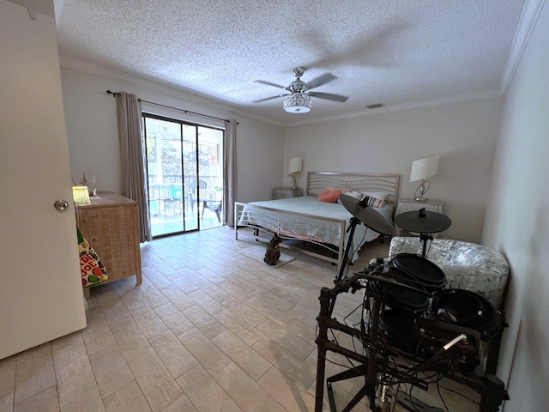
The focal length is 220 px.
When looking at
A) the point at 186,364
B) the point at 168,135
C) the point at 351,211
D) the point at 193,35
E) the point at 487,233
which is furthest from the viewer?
the point at 168,135

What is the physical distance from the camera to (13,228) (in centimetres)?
134

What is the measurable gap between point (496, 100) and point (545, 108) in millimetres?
2750

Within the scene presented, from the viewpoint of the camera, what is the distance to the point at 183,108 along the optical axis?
3.83 meters

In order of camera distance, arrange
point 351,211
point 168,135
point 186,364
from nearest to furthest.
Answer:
point 351,211, point 186,364, point 168,135

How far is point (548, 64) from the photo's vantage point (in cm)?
131

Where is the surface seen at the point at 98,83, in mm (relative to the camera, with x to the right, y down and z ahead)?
(-2368, -1642, 2969)

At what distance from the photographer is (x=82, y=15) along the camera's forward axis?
1893 millimetres

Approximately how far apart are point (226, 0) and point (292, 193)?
12.9 ft

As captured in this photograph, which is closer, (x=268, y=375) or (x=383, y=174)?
(x=268, y=375)

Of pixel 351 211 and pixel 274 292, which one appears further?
pixel 274 292

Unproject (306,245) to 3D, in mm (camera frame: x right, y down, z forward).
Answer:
(536, 651, 3686)

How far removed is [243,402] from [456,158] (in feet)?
14.2

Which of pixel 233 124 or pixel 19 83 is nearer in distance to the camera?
pixel 19 83

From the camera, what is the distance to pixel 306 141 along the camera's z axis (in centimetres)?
543

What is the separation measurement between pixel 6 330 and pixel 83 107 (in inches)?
106

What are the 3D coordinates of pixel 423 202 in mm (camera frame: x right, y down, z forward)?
(2512, -65, 3730)

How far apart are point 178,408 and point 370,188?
4.40 m

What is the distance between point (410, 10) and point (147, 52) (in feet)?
8.44

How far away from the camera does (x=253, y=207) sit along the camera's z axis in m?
3.62

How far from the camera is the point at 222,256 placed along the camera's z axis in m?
3.21

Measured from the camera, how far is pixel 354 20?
1.81 meters

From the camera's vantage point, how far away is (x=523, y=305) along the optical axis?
1088 millimetres
